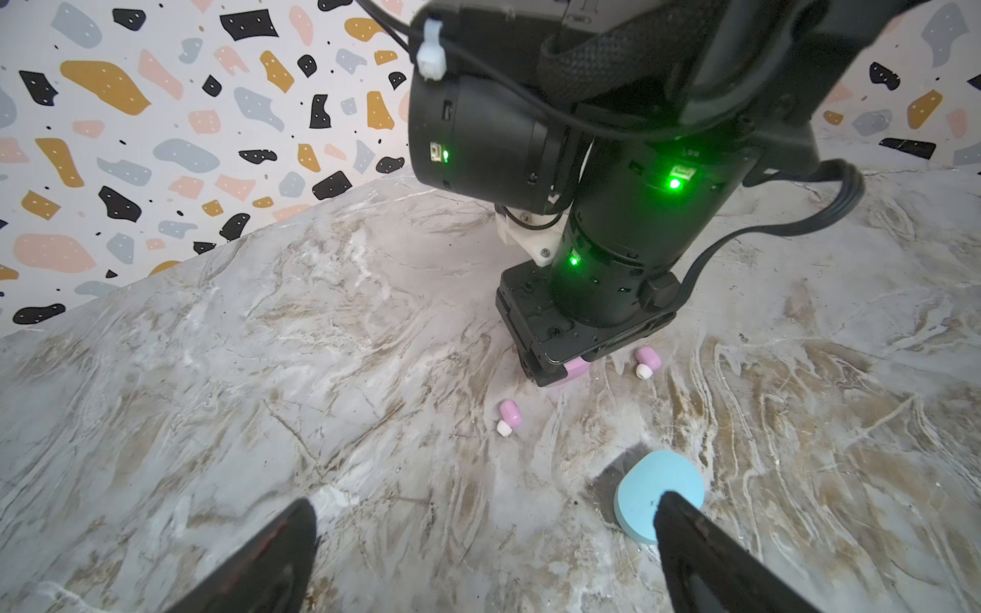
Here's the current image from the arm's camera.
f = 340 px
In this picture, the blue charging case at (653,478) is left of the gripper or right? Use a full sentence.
In the photo, the blue charging case at (653,478) is found to the right of the gripper.

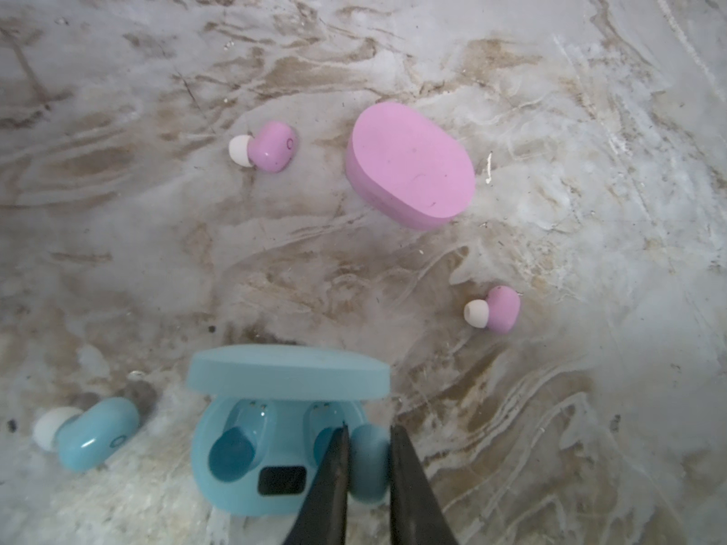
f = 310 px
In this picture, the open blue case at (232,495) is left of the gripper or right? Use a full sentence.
In the photo, the open blue case at (232,495) is found to the left of the gripper.

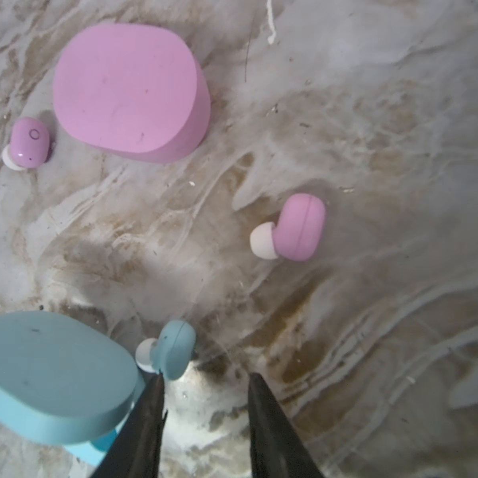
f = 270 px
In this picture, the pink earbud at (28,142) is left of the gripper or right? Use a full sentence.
In the photo, the pink earbud at (28,142) is found to the left of the gripper.

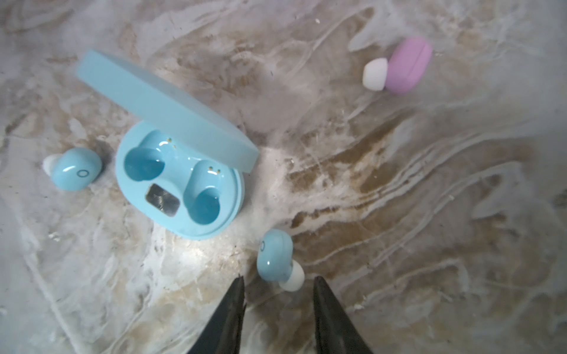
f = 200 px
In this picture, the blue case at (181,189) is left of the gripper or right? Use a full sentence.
In the photo, the blue case at (181,189) is found to the left of the gripper.

